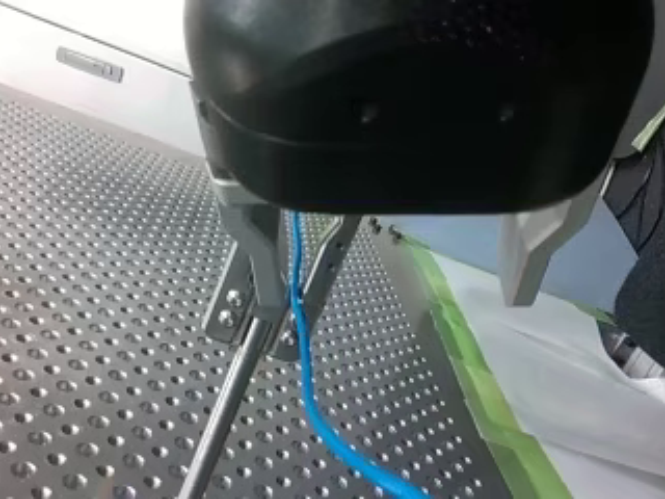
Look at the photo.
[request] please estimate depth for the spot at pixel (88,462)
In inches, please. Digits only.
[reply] 10.6
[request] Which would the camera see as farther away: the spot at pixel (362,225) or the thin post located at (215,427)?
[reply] spot at pixel (362,225)
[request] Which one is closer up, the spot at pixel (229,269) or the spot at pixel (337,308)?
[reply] spot at pixel (229,269)
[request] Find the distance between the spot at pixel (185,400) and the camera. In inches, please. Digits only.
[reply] 13.1
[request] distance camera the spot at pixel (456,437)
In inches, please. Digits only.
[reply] 16.0
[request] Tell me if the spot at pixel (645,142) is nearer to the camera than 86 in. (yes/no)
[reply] Yes.
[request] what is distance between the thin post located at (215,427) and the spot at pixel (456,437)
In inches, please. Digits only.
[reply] 9.7
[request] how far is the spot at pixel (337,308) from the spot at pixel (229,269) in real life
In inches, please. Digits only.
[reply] 13.8
